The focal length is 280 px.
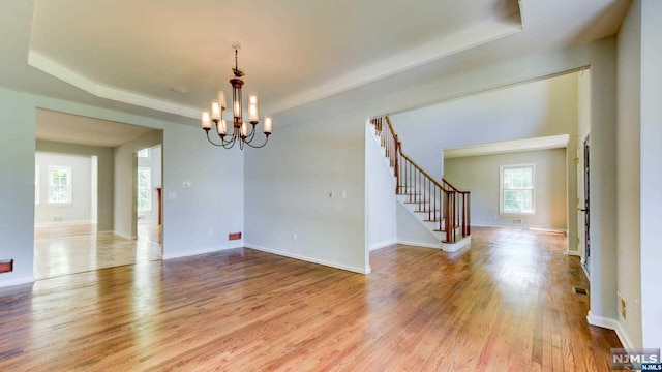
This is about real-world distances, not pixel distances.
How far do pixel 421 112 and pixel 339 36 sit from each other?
5.39m

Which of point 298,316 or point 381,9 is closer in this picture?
point 381,9

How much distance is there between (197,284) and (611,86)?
4.72 m

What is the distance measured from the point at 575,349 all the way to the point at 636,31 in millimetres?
2269

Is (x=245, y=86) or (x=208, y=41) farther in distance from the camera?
(x=245, y=86)

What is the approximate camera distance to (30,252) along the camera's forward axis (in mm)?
3623

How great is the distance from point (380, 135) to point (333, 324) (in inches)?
188

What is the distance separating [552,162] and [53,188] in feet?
52.1

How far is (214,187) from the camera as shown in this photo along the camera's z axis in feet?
18.2

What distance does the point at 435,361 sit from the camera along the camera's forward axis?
1.94m

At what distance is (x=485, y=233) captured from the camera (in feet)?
25.8

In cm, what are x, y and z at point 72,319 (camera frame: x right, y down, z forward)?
(-238, 123, 255)

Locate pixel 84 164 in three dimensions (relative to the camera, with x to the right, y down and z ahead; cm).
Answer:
(-876, -75, 981)

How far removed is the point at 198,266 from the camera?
174 inches

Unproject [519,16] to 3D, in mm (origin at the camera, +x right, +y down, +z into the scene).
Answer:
(1483, -1337, 2172)

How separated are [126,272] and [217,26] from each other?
12.2 ft

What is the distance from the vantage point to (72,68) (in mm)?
3139

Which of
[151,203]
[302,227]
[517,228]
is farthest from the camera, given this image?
[151,203]

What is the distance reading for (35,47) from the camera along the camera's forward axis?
2.65m

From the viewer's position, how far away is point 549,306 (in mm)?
2848

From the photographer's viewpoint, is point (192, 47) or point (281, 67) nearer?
point (192, 47)

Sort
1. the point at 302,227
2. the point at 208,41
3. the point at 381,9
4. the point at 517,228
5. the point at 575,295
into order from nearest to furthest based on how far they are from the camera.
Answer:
the point at 381,9, the point at 208,41, the point at 575,295, the point at 302,227, the point at 517,228

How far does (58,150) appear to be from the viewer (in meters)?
7.45
